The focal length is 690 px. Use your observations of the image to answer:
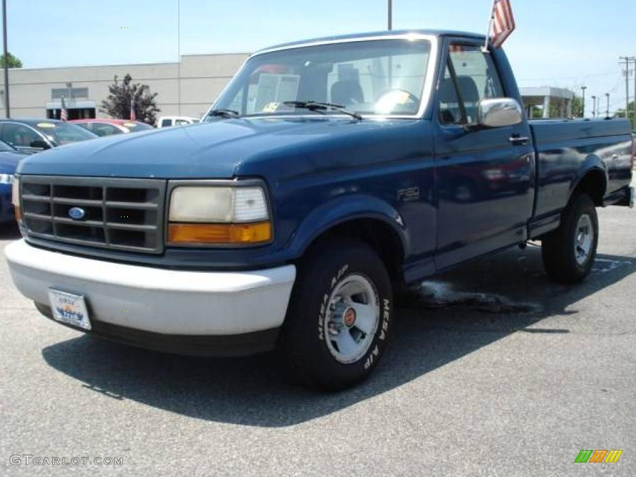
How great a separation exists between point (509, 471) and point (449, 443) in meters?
0.31

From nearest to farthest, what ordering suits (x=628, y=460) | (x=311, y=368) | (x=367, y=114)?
1. (x=628, y=460)
2. (x=311, y=368)
3. (x=367, y=114)

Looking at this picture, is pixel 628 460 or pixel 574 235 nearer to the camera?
pixel 628 460

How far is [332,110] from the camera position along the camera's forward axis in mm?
4339

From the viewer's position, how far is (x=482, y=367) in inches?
159

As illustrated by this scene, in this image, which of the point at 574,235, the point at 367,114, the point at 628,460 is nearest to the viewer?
the point at 628,460

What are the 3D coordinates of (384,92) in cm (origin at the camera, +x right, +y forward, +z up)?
(42, 432, 91)

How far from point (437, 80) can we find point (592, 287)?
285 cm

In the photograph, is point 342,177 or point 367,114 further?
point 367,114

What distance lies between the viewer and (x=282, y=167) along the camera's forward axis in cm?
323

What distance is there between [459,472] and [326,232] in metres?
1.35

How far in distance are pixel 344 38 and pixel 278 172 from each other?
193cm

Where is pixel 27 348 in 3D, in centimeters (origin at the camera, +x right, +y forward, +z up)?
(-185, 438, -70)

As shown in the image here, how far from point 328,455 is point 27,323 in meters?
2.91

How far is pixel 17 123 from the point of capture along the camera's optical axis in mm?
11626

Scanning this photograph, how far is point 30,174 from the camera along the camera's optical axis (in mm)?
3793

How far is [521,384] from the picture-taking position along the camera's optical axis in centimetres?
376

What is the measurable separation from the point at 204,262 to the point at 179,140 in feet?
2.60

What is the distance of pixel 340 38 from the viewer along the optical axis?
4.78 meters

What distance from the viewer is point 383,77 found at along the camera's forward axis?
4397 mm

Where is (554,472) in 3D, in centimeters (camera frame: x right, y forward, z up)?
(96, 281, -95)

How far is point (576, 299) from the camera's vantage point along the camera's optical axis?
18.6ft
